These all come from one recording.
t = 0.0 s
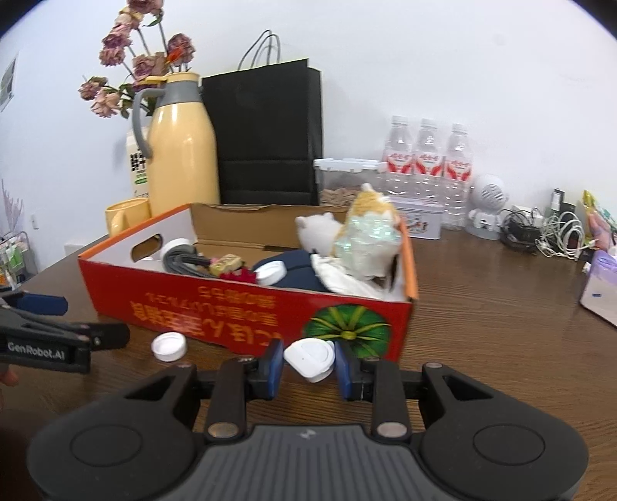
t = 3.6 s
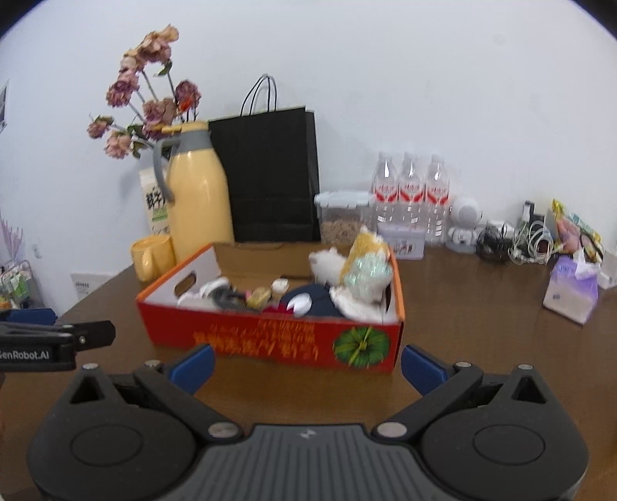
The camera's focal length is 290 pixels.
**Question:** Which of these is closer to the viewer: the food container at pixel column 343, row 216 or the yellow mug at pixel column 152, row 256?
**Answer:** The yellow mug.

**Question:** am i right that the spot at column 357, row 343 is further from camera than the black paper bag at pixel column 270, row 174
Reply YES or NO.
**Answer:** NO.

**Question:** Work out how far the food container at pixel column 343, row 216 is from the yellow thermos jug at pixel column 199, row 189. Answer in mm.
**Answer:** 302 millimetres.

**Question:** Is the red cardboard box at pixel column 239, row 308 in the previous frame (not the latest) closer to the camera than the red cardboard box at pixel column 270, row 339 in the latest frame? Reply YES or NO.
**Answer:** YES.

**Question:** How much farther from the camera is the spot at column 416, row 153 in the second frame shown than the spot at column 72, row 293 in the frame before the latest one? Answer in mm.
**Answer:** 313 millimetres.

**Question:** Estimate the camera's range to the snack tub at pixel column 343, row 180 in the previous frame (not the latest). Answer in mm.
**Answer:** 491 millimetres.

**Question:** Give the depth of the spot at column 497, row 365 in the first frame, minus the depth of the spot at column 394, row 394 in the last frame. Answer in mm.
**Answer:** -68 millimetres.

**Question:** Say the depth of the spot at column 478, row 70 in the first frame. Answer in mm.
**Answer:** 419 millimetres.

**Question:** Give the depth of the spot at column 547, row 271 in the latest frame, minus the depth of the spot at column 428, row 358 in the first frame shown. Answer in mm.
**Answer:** 285 millimetres.

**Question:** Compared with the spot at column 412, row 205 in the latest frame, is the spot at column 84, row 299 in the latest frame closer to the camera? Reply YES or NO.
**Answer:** YES.

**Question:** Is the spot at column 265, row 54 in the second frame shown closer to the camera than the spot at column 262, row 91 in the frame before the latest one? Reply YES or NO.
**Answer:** NO.

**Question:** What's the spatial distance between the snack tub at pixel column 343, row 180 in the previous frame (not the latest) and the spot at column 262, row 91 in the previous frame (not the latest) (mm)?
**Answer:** 244 millimetres.

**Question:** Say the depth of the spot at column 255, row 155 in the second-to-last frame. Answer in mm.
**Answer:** 530 millimetres.

